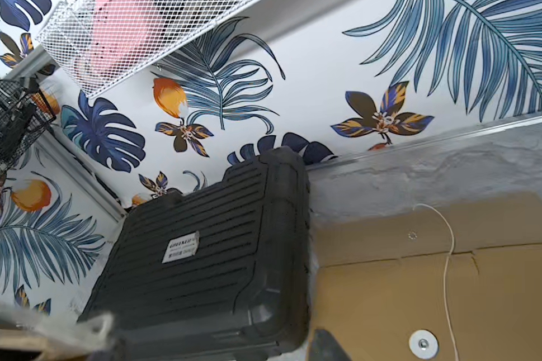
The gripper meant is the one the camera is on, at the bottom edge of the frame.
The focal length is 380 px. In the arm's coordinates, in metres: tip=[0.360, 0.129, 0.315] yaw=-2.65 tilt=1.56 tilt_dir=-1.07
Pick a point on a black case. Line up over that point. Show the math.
Black case: pixel (209, 262)
Going straight down, the gripper lands: below the image
Error right in the image ≈ -0.169 m
Error up in the image ≈ 0.309 m
Image right, in the arm's axes = (cos(yaw), sin(yaw)) = (cos(-2.65), sin(-2.65)) = (-0.882, -0.472)
Image up, in the arm's axes = (-sin(yaw), cos(yaw)) = (0.472, -0.882)
Move = error right * image right + error up * image up = -0.169 * (-0.882, -0.472) + 0.309 * (0.472, -0.882) = (0.295, -0.193) m
New position = tip + move = (0.360, 0.129) + (0.295, -0.193) = (0.655, -0.064) m
Distance to move = sqrt(0.295^2 + (-0.193)^2) = 0.353 m
Already lined up (within 0.02 m)? 0.353 >= 0.02, so no
